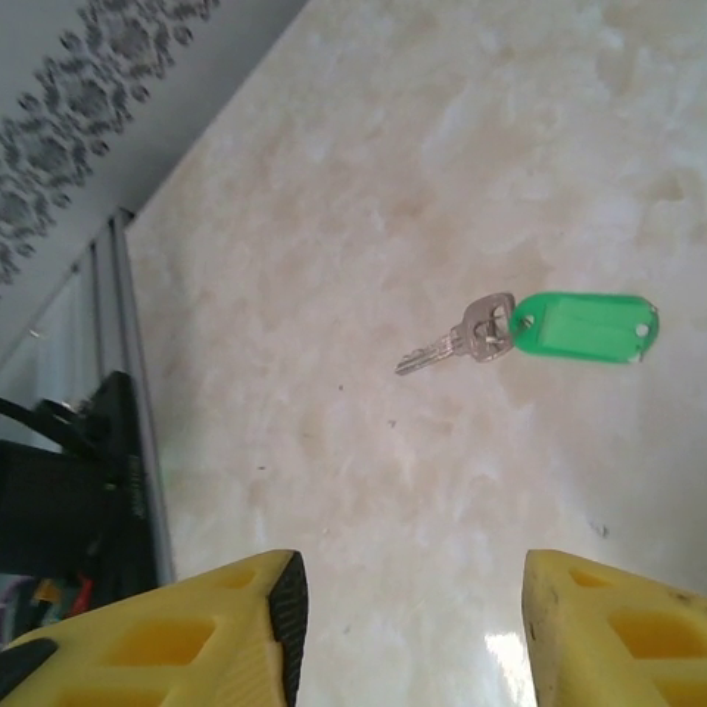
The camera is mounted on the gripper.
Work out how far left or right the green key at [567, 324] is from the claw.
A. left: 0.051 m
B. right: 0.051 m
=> B
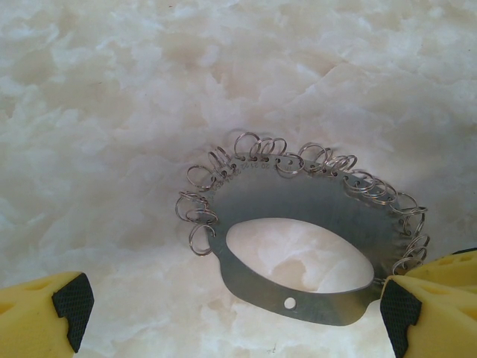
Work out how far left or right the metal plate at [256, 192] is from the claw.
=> right: 0.016 m
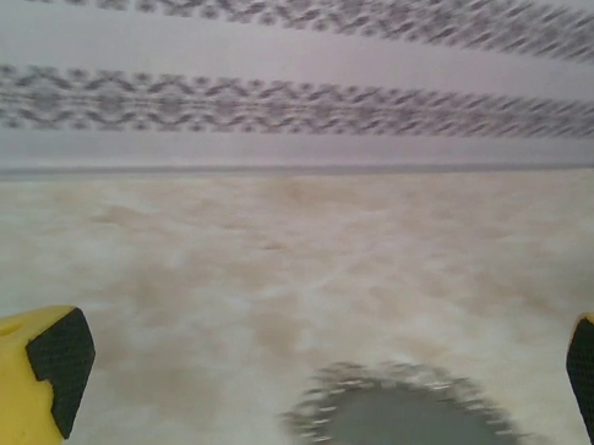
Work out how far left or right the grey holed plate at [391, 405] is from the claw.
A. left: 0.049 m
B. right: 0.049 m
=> B
